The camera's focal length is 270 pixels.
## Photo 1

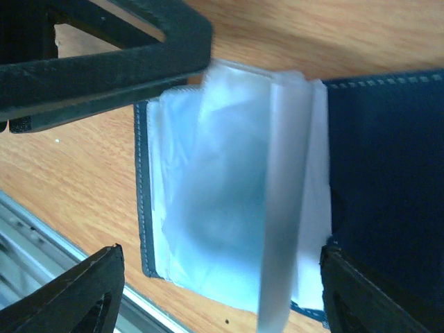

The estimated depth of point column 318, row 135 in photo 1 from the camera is 0.11 meters.
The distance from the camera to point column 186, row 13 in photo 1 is 0.08 meters.
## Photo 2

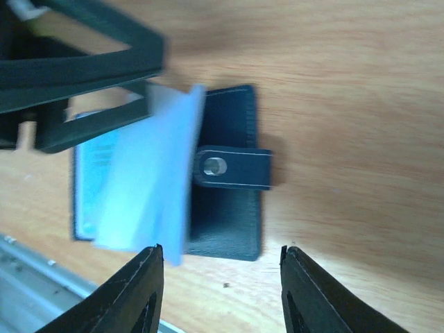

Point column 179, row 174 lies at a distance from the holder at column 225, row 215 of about 0.04 meters.
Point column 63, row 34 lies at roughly 0.24 meters from the camera.
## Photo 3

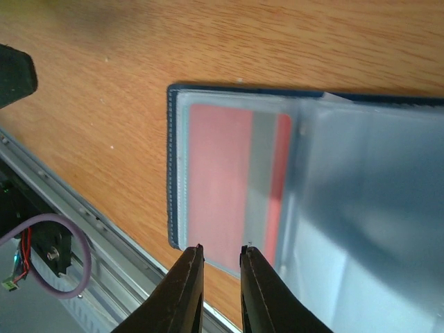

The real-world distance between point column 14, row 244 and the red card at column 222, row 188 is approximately 0.35 meters.
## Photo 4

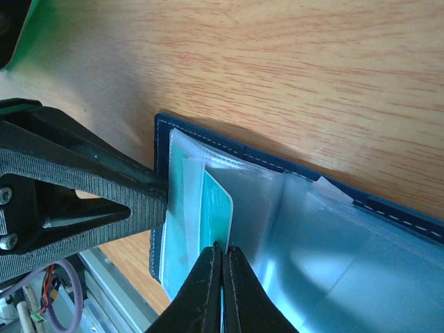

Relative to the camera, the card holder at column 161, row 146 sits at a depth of 0.14 meters.
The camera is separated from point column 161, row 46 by 0.12 meters.
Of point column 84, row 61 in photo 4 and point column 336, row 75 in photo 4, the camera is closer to point column 336, row 75 in photo 4.
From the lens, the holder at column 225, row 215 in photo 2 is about 0.17 meters away.
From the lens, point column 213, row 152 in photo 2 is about 0.15 meters away.
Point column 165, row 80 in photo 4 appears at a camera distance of 0.13 meters.
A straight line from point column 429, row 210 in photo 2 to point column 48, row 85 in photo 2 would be 0.17 meters long.
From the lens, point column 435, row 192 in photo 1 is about 0.10 meters away.
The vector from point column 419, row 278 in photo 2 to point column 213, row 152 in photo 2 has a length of 0.12 meters.
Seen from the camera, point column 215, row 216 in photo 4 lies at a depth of 0.11 meters.
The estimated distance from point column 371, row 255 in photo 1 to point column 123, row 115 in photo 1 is 0.14 meters.
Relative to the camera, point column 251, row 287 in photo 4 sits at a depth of 0.06 meters.
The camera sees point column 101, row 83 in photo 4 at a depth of 0.17 meters.
